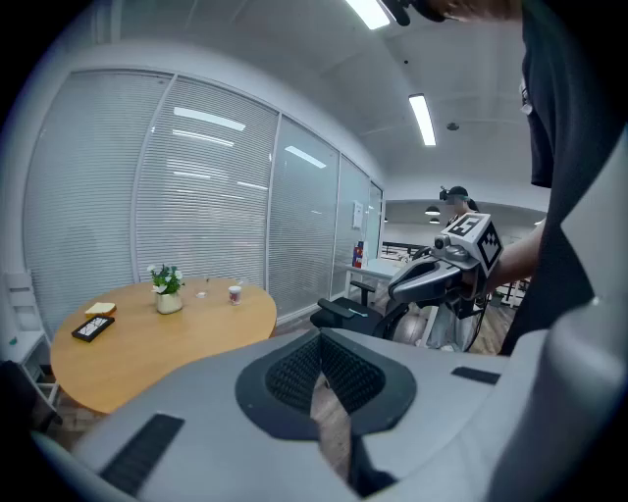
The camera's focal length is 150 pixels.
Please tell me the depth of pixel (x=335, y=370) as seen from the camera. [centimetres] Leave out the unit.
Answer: 8
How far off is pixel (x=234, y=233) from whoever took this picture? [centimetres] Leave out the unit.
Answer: 115
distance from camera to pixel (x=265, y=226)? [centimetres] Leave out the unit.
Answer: 136
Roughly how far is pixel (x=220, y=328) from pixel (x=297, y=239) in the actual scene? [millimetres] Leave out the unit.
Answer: 1325
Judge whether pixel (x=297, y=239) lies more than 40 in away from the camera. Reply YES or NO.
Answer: YES.
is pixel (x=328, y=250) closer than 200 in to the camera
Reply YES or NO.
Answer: YES.
